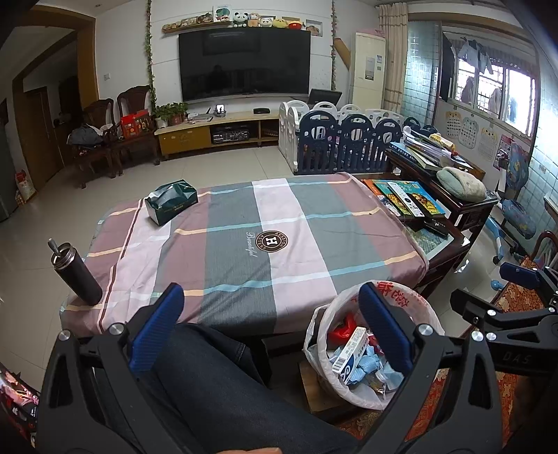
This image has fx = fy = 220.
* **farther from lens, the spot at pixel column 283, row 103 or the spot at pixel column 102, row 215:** The spot at pixel column 283, row 103
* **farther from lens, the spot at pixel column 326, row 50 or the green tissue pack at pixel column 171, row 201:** The spot at pixel column 326, row 50
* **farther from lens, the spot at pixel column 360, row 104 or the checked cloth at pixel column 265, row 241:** The spot at pixel column 360, row 104
